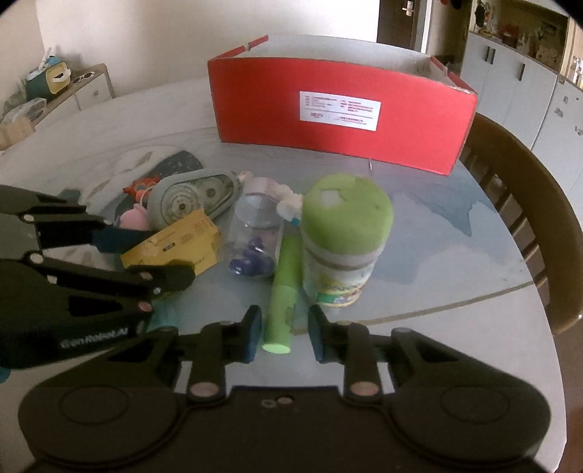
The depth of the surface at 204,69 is 100.5 cm.
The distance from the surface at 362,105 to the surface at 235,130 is 14.7 cm.
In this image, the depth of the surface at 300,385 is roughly 14.3 cm.
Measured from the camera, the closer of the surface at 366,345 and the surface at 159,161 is the surface at 366,345.
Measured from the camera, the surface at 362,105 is 23.0 cm away.
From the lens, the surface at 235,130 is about 29.2 cm away.
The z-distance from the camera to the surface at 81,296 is 8.5 cm.
